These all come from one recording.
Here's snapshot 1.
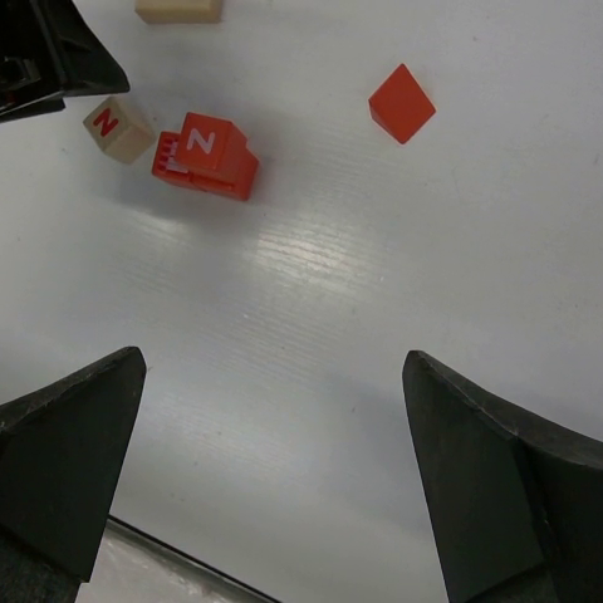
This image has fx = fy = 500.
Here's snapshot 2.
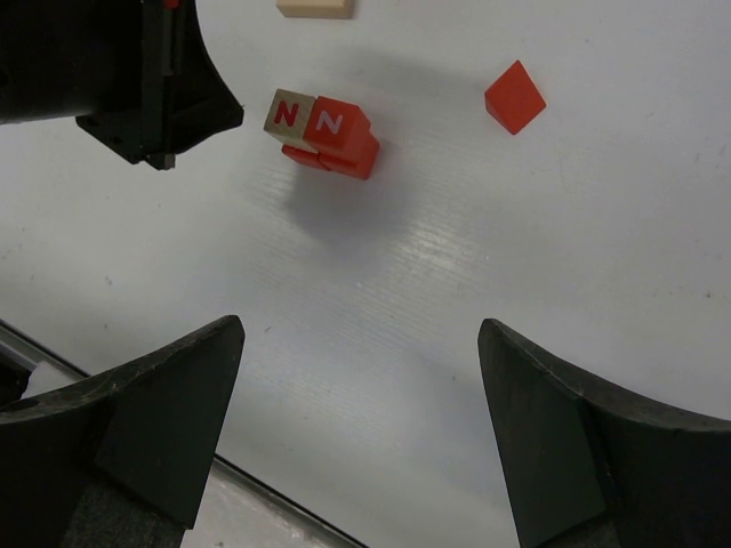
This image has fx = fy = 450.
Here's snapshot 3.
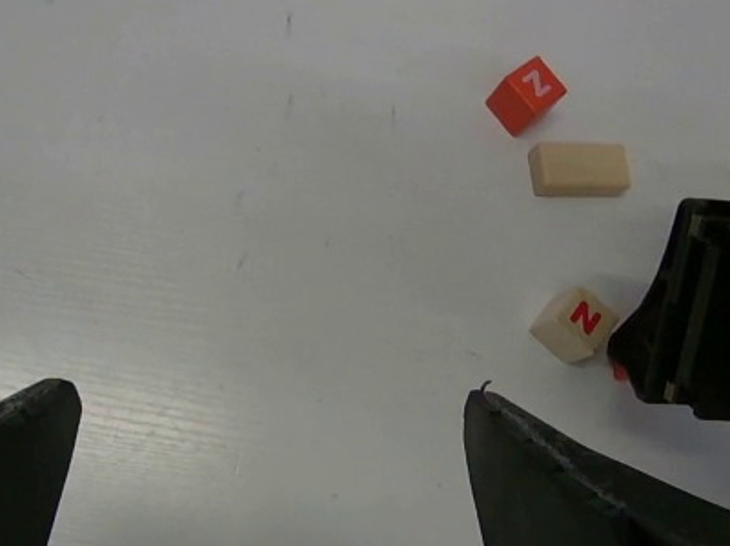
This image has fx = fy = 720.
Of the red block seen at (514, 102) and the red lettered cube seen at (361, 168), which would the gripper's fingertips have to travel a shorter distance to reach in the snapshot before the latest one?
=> the red lettered cube
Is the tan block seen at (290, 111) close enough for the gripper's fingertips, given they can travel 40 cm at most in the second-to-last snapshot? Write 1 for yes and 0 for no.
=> 1
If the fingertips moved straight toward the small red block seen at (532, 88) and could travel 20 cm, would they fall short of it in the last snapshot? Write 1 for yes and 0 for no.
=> 1
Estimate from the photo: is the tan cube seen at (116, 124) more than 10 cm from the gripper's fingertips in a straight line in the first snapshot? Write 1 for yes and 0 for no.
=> 1
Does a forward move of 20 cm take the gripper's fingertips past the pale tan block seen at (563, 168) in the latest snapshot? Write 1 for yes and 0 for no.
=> 0
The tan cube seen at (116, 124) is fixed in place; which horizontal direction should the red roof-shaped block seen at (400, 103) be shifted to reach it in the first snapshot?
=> left
